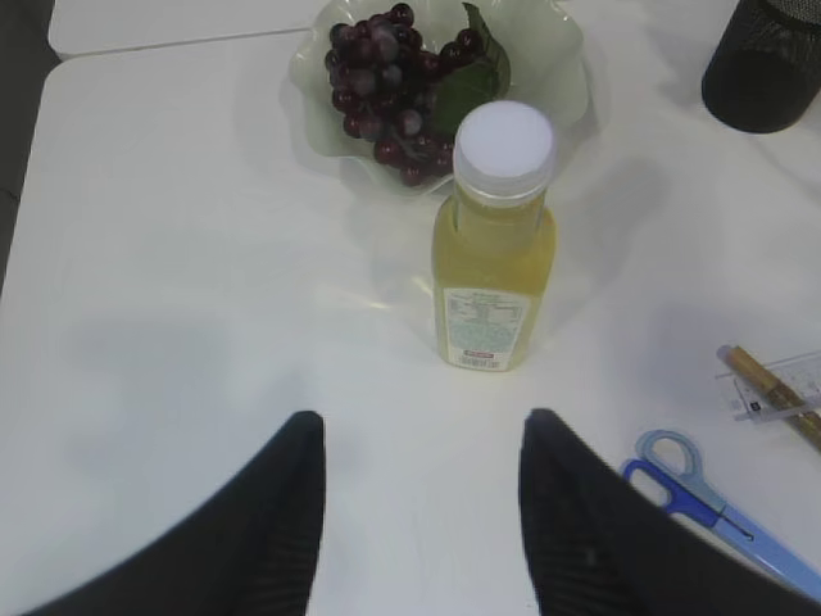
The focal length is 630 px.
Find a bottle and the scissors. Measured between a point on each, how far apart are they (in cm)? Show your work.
Bottle: pixel (494, 231), depth ≈ 27.6 cm
Scissors: pixel (690, 497), depth ≈ 37.1 cm
Difference across the image ≈ 19.4 cm
Depth difference = 37.1 − 27.6 = 9.5 cm
Straight-line distance = √(difference across the image² + depth difference²) = √(19.4² + 9.5²) = 21.6 cm
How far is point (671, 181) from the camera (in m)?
0.472
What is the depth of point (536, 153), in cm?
24.7
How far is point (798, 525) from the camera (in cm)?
36.7
